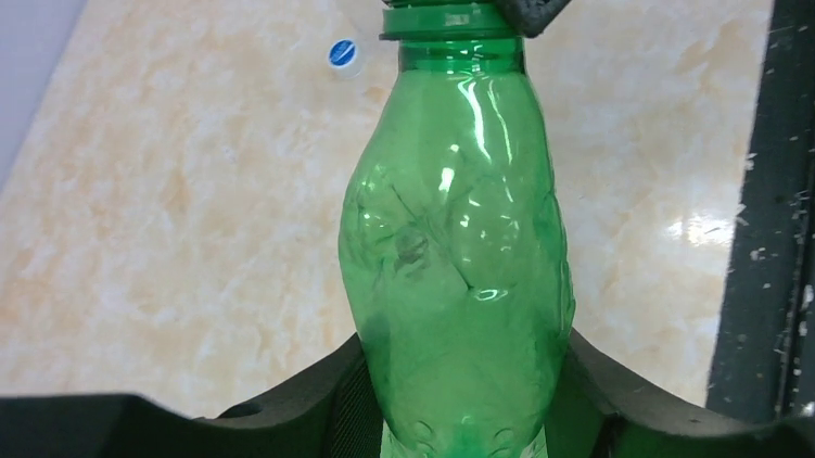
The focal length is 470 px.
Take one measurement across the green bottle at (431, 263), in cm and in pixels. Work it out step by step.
True size ≈ 5.1 cm
Endpoints: (343, 275), (565, 247)
Size in the image = sqrt((565 - 343)^2 + (275 - 247)^2) = 224 px
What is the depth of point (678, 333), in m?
0.28
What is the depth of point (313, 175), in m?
0.38
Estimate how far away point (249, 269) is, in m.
0.38
